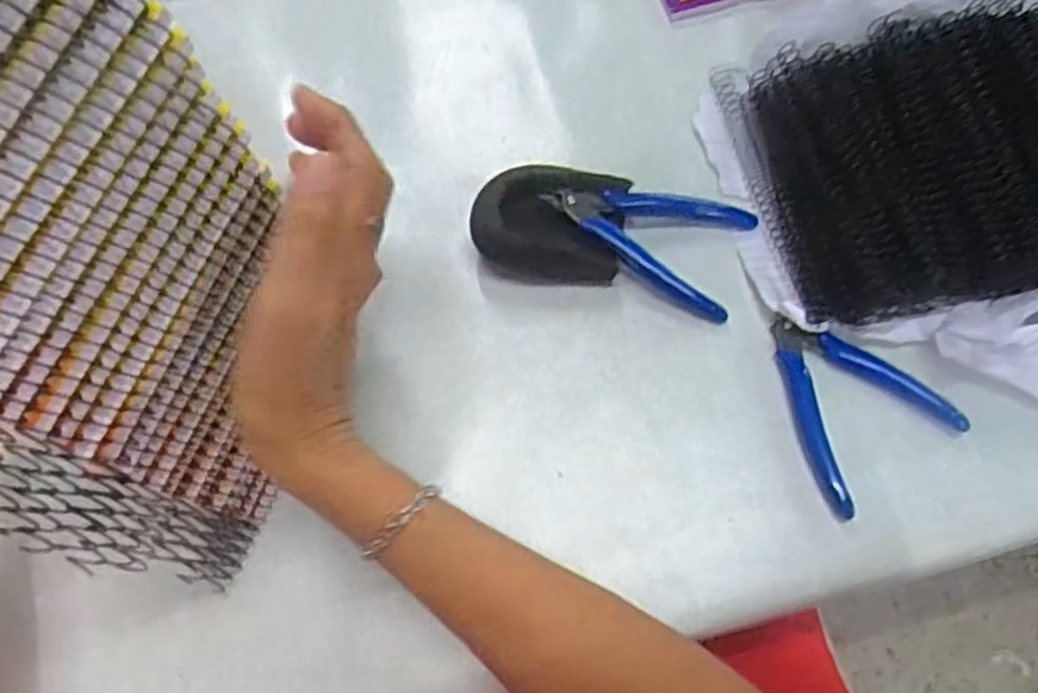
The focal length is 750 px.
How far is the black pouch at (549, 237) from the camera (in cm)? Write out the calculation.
Opposite edges: (481, 188), (631, 188)
Real size ≈ 8.5 cm
Size in pixels = 631 - 481 = 150 px
Distance = focal length * real size / size in pixels = 750 * 8.5 / 150 = 42.5 cm
